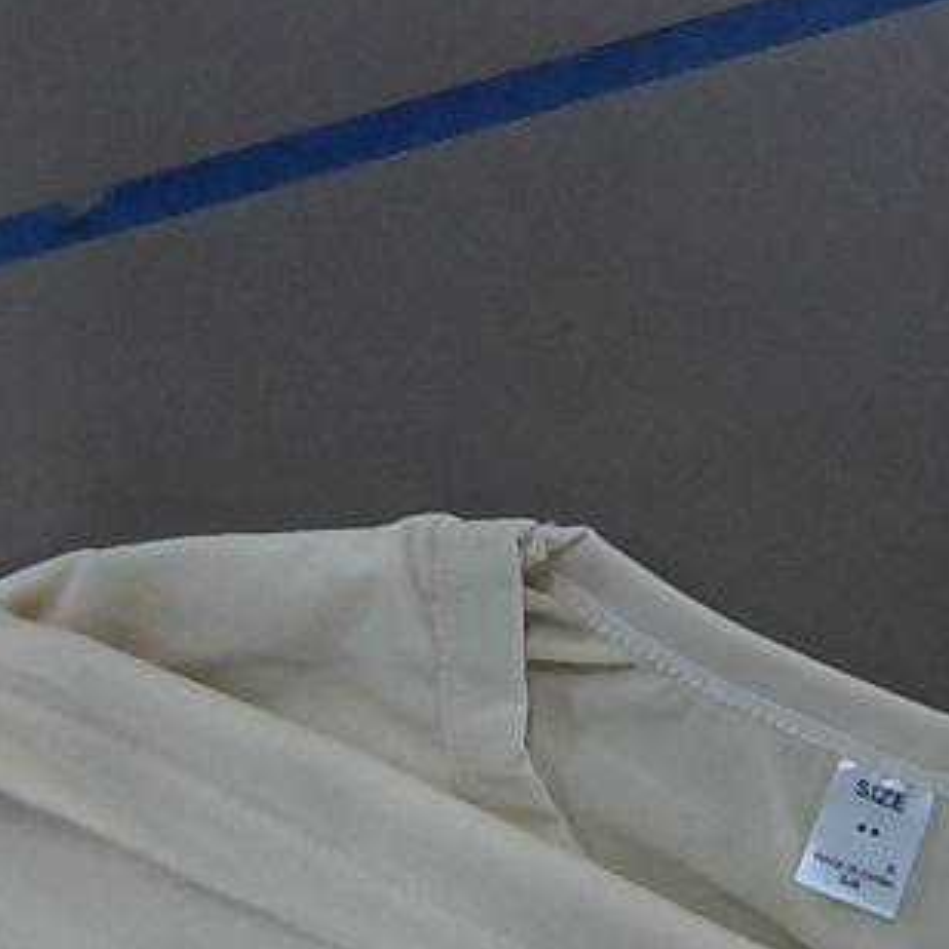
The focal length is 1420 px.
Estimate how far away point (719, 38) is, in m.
0.287
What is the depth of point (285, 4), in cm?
29.7
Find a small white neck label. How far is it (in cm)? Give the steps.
Position in the image: (858, 855)
Edges: (842, 902), (888, 774)
Span in the image = sqrt((888 - 842)^2 + (902 - 774)^2) = 136 px
Actual span: about 2.7 cm
Distance from the camera = focal length * actual span / span in the image = 1420 * 2.7 / 136 = 28.2 cm
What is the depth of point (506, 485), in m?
0.292
